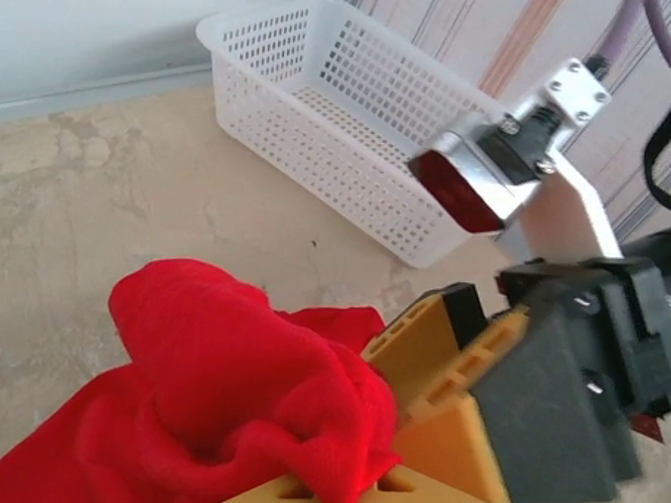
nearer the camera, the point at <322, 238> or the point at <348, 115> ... The point at <322, 238>.
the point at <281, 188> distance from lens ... 60.0 cm.
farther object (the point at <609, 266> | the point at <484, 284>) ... The point at <484, 284>.
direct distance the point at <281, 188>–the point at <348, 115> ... 19.5 cm.
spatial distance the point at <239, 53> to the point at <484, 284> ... 36.3 cm.
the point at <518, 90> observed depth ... 67.9 cm.
